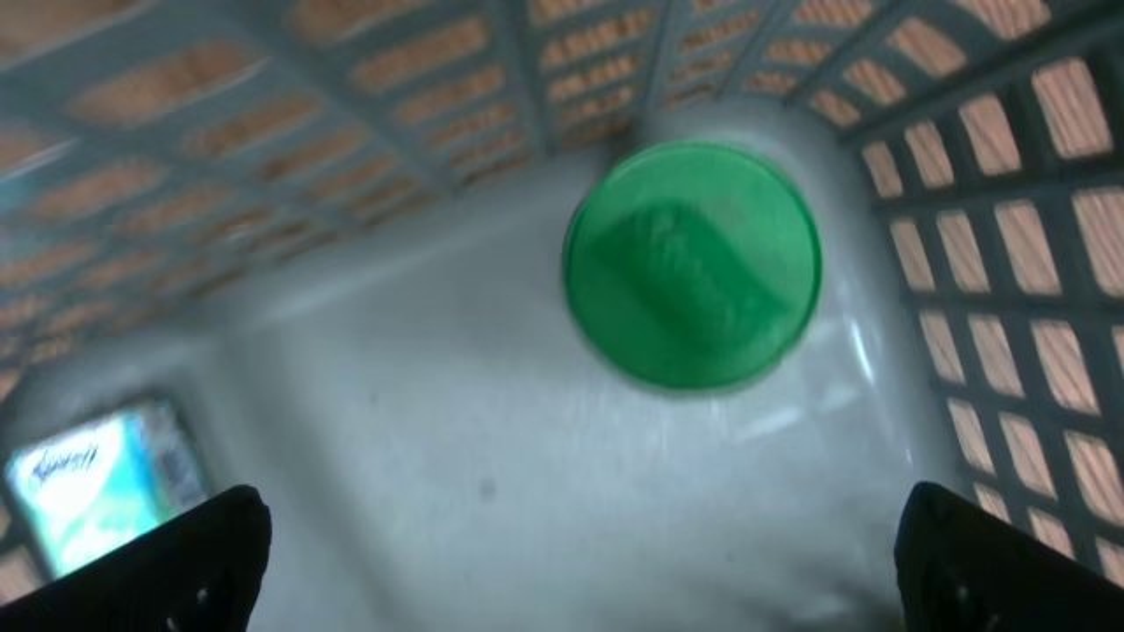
Can I get the width of the green lid in metres?
=> The green lid has a width of 0.063 m.
